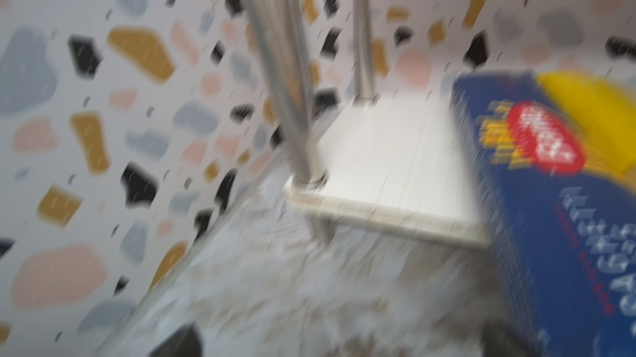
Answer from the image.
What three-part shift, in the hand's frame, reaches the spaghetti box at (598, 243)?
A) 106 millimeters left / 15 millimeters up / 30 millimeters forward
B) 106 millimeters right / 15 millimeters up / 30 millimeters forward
B
